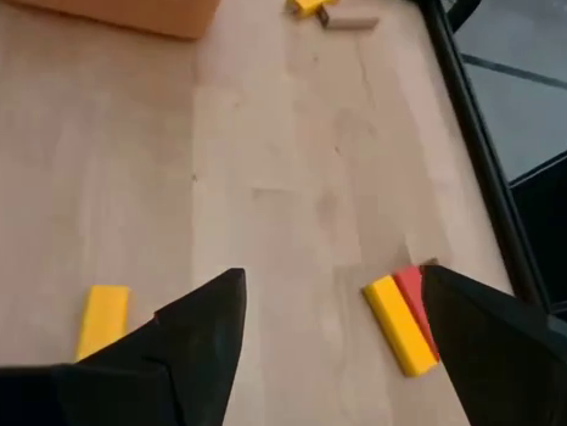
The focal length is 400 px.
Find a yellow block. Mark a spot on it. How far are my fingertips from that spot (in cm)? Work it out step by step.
Where the fingertips would meet: at (333, 282), depth ≈ 10.9 cm
Yellow block: at (416, 358), depth ≈ 29.4 cm
Ahead = object depth - fingertip depth = 29.4 - 10.9 = 18.5 cm
Right of the fingertips ≈ 8.0 cm
Down from the fingertips ≈ 8.9 cm
Total distance = √(ahead² + right² + down²) = √(18.5² + 8.0² + 8.9²) = 22.0 cm
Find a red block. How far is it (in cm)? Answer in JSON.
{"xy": [408, 278], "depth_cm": 32.1}
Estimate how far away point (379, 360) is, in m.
0.296
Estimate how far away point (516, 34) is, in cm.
240.1
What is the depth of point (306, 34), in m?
0.416
